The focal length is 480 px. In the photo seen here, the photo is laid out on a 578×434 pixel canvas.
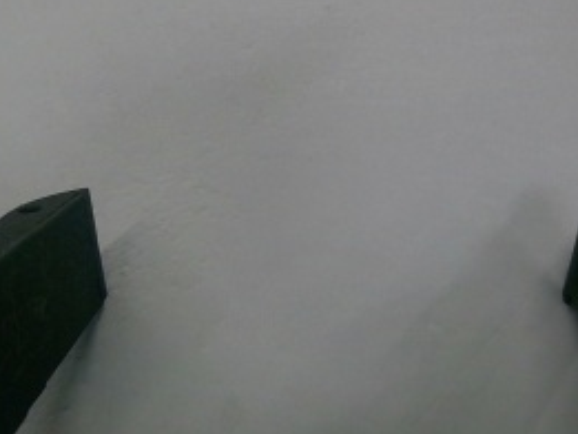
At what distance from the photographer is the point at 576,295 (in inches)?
3.60

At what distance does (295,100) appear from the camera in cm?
11.7

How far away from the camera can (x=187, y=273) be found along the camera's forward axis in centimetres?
10.0

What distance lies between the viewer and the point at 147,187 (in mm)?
108

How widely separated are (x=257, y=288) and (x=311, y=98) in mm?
49

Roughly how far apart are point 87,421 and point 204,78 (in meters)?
0.08

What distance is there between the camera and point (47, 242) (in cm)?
7.3

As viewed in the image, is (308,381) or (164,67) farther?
(164,67)

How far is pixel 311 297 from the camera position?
0.319 feet

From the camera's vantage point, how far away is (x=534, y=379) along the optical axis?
0.09 metres

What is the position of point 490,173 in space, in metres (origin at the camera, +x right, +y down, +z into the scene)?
(0.046, -0.010, 0.109)

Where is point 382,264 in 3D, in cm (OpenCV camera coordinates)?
(2.0, 1.0, 10.0)

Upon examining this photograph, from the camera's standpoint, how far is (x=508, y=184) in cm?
10.8

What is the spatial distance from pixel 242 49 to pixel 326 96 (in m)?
0.03

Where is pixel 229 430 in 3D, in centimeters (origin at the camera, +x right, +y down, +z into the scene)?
(-1.1, 3.9, 8.7)

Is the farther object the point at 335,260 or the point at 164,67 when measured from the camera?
the point at 164,67

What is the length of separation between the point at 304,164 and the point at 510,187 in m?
0.05

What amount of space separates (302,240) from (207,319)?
2.5 centimetres

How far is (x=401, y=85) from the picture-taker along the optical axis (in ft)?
0.39

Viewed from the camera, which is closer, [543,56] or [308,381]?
[308,381]

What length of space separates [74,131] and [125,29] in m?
0.03
